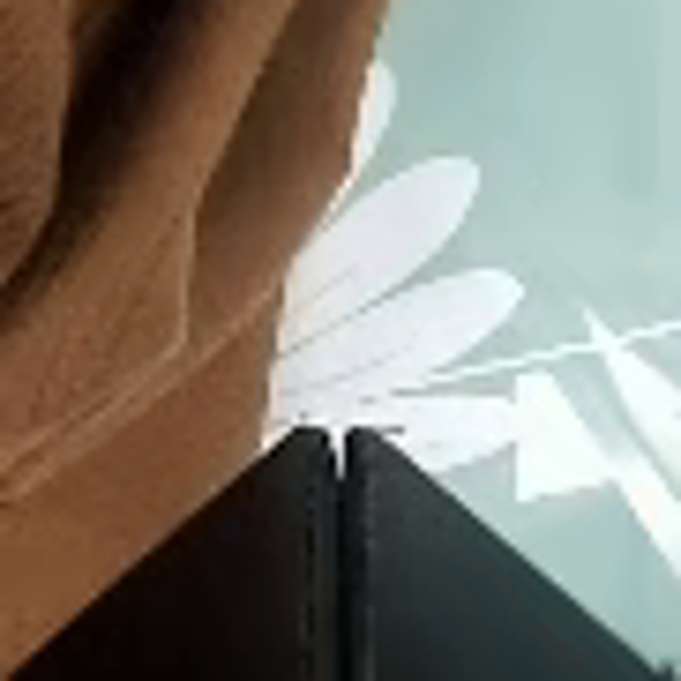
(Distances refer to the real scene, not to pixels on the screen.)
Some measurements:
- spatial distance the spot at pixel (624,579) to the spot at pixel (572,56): 8.8cm
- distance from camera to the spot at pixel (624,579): 28.4cm
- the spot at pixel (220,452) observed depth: 24.9cm
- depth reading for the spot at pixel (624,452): 27.3cm
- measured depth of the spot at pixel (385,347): 25.2cm
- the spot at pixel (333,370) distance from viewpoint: 25.1cm
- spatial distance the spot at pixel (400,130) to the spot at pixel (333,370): 3.6cm
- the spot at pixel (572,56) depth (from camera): 24.1cm
